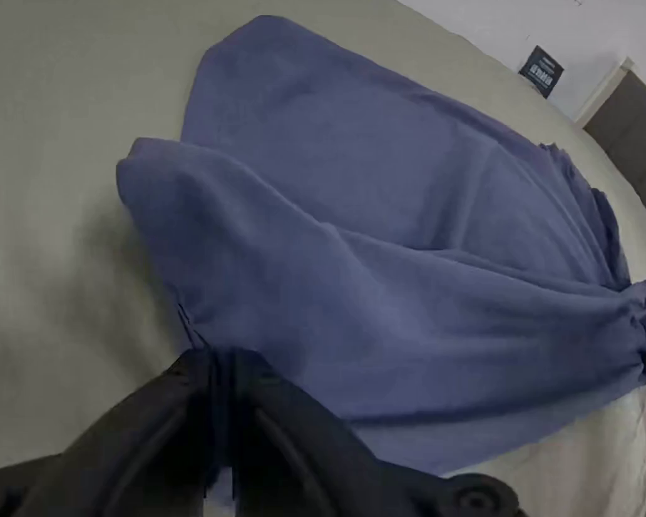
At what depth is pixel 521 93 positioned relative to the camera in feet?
2.362

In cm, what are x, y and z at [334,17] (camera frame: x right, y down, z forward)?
(3.3, -31.0, 39.6)

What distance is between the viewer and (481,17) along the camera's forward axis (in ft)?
2.675

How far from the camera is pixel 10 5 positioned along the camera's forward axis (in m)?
0.153

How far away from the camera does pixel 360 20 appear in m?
0.441

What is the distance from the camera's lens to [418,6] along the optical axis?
781 mm

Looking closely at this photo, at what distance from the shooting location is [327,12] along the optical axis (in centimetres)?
40.0

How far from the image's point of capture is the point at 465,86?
46.8 cm

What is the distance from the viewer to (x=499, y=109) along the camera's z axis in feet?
1.615

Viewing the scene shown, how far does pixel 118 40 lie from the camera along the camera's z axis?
7.29 inches
